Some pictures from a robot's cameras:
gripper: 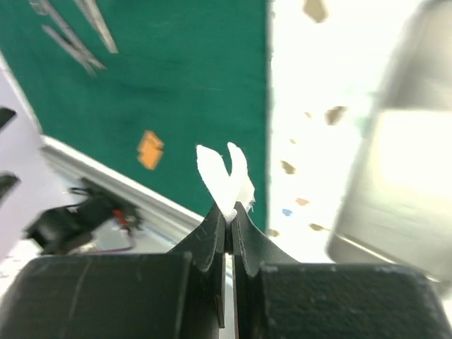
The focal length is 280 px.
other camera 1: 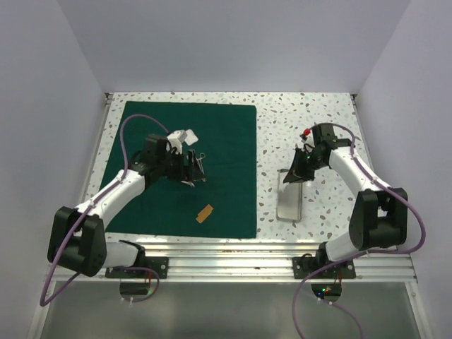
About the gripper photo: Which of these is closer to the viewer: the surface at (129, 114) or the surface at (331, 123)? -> The surface at (331, 123) sits closer.
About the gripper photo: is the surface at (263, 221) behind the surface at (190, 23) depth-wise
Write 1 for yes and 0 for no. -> 1
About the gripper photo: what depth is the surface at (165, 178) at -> It's roughly 396 millimetres from the lens.
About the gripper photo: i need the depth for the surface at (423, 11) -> Somewhere near 140 millimetres.
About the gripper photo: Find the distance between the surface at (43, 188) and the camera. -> Its depth is about 762 millimetres.
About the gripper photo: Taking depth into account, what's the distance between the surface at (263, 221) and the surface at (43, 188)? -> Straight line: 718 millimetres.
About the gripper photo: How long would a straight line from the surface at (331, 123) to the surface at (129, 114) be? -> Approximately 263 millimetres.
